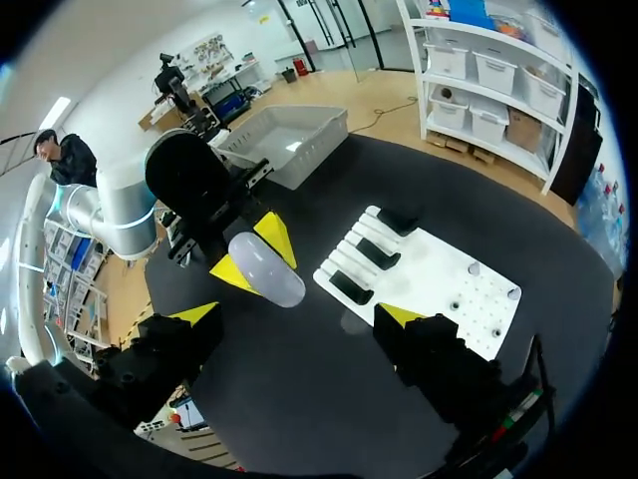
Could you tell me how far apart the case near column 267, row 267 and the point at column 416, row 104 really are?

8 feet

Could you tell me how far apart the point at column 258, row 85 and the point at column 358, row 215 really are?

14 feet

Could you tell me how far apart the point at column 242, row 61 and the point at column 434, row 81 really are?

13 feet

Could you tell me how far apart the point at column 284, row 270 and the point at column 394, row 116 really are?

7 feet

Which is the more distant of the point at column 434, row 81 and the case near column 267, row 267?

the point at column 434, row 81

